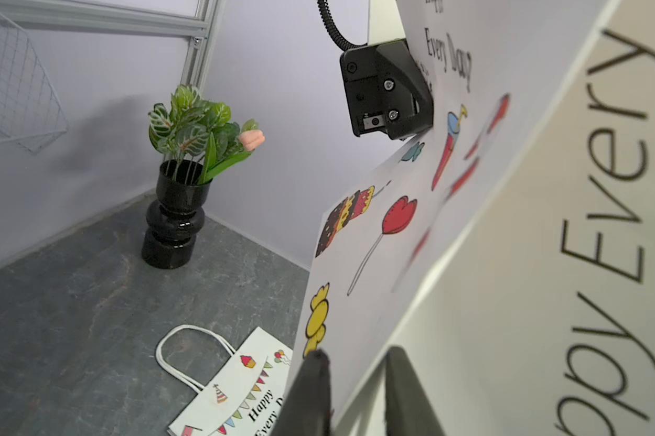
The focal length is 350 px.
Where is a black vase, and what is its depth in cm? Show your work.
Location: (173, 218)
Edge pixels: (167, 269), (183, 161)
Apparent span = sqrt((183 - 167)^2 + (269 - 161)^2) = 109 px
Actual span: about 19.7 cm
Distance = focal length * actual span / apparent span = 350 * 19.7 / 109 = 63.3 cm
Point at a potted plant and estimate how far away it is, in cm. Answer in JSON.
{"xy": [202, 141], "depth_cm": 63.6}
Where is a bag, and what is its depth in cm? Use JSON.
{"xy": [223, 427], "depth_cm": 48.0}
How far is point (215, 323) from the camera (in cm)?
61.9
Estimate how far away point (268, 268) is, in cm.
79.0
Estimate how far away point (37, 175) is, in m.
0.570
